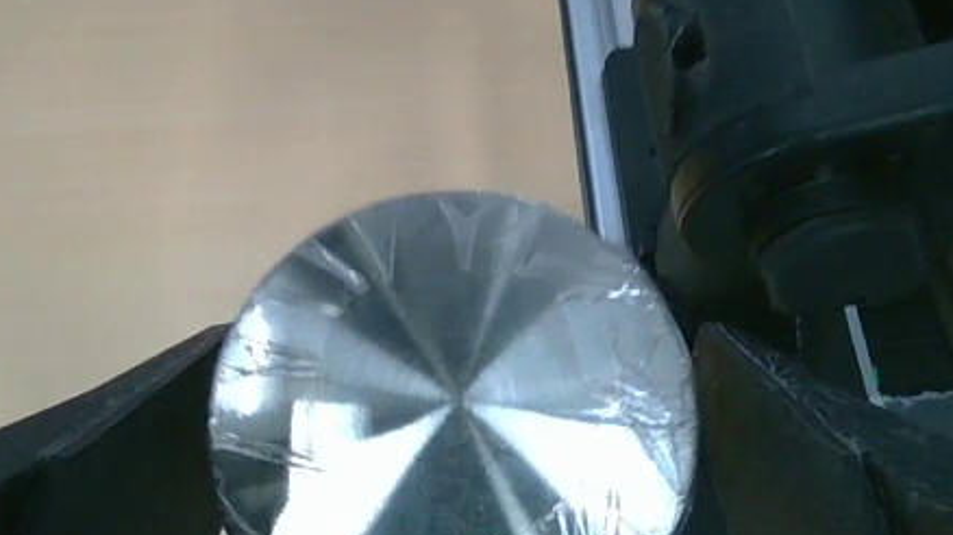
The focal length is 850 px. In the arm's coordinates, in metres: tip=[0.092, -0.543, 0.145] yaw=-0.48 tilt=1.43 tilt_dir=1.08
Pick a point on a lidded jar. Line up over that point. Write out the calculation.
Lidded jar: pixel (453, 433)
Spot straight below the gripper: (472, 339)
Offset right in the picture ≈ -0.002 m
Offset up in the picture ≈ -0.028 m
Picture right, in the arm's axes = (cos(yaw), sin(yaw)) = (cos(-0.48), sin(-0.48)) = (0.887, -0.462)
Picture up, in the arm's axes = (-sin(yaw), cos(yaw)) = (0.462, 0.887)
Move = offset right * picture right + offset up * picture up = -0.002 * (0.887, -0.462) + (-0.028) * (0.462, 0.887) = (-0.015, -0.024) m
Goal = tip + move = (0.092, -0.543) + (-0.015, -0.024) = (0.077, -0.567) m
Length of the move = sqrt((-0.015)^2 + (-0.024)^2) = 0.028 m
Lined up to begin with (within 0.02 m)? 0.028 >= 0.02, so no
